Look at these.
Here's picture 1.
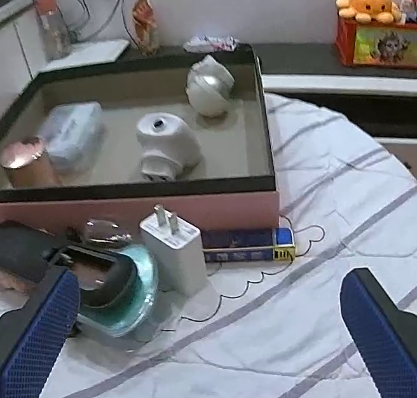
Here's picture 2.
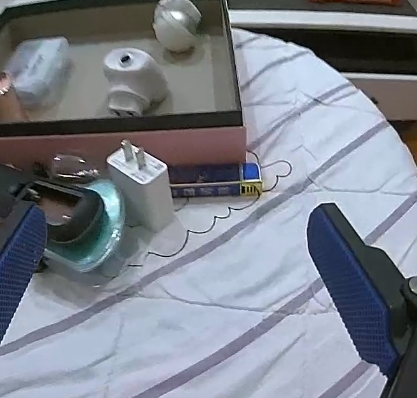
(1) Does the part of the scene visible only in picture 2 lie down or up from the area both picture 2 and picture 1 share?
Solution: down
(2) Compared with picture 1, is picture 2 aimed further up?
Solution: no
